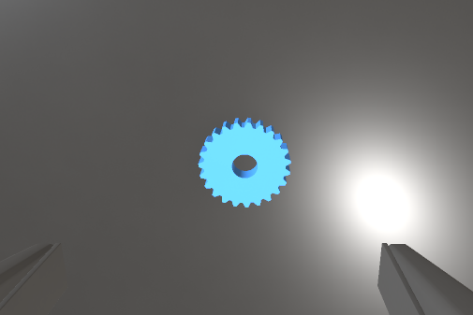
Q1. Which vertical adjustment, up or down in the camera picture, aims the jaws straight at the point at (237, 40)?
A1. up

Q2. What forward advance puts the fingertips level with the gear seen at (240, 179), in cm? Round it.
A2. 8

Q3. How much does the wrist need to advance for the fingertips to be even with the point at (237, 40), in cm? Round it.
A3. 9

